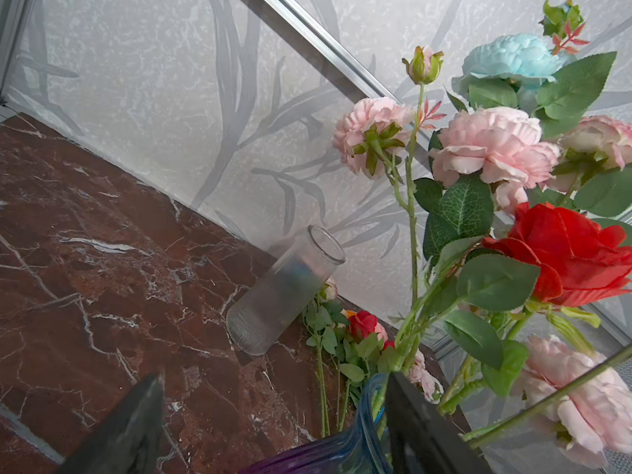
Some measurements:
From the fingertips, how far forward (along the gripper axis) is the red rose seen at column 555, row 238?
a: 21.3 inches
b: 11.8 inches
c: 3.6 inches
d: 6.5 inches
c: 3.6 inches
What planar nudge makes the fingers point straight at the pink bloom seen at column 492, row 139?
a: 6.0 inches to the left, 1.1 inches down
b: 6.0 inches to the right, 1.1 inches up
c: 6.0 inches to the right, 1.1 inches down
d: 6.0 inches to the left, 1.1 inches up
b: 6.0 inches to the right, 1.1 inches up
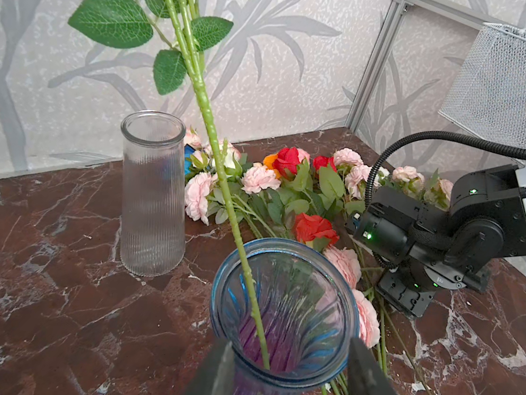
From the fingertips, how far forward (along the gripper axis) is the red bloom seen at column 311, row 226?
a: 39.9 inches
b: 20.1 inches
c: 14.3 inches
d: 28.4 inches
c: 14.3 inches
